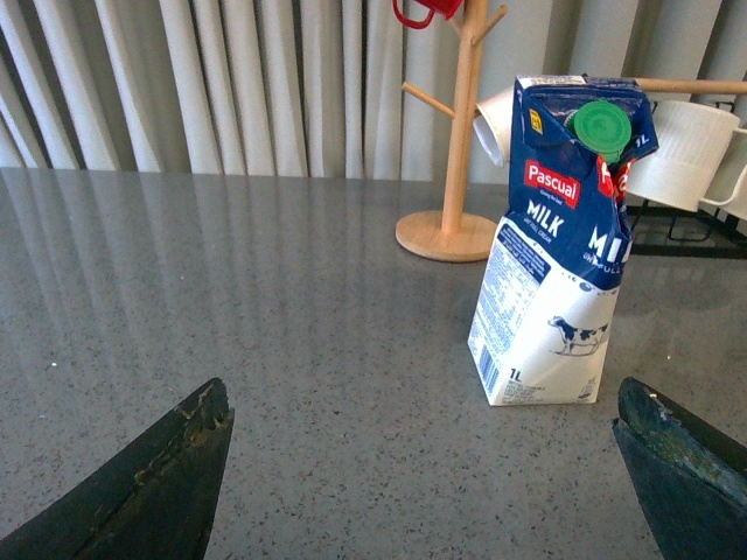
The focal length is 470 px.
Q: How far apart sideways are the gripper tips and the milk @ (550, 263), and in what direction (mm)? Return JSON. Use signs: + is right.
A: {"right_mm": 91}
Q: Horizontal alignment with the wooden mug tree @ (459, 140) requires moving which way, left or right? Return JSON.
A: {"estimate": "right"}
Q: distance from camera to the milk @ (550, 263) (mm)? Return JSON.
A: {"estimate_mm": 262}
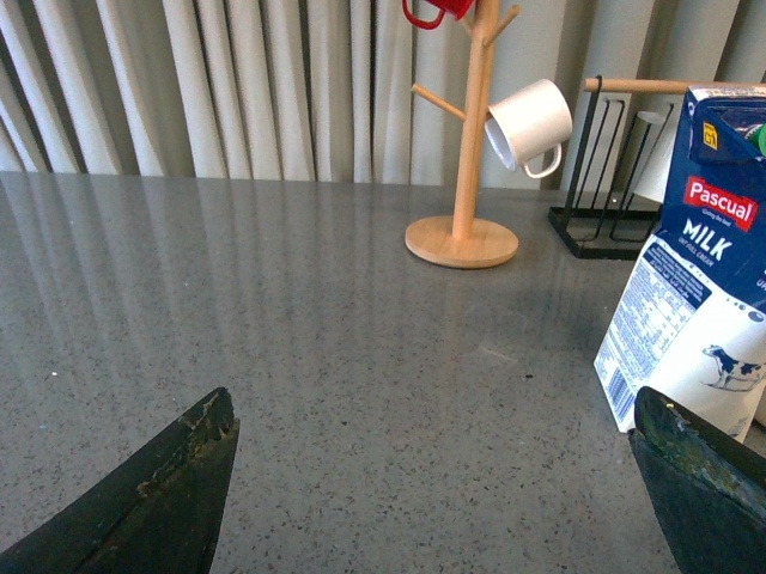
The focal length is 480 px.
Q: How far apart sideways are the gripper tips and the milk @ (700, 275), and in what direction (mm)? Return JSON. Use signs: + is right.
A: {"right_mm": 161}
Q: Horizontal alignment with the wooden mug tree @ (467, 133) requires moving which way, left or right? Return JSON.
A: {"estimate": "right"}
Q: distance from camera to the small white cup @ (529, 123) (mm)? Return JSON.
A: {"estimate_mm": 456}
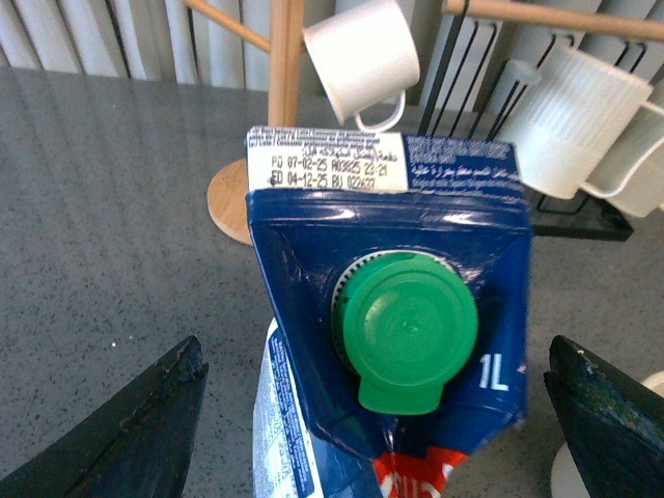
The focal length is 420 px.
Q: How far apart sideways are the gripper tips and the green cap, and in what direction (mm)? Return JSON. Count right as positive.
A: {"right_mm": 6}
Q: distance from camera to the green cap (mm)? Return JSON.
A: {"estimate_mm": 81}
